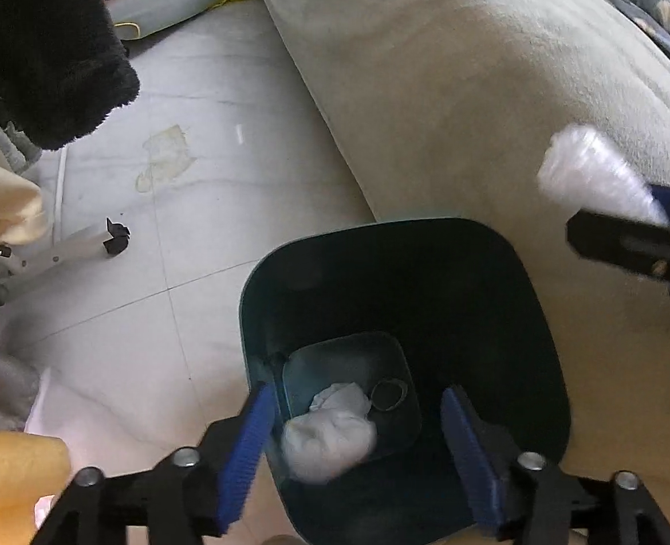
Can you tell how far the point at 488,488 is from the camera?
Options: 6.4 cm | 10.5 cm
6.4 cm
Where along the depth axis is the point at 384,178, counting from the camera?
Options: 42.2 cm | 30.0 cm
42.2 cm
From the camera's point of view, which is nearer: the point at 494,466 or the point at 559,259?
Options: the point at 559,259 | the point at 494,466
the point at 494,466
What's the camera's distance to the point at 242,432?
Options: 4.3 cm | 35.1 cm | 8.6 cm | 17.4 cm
8.6 cm
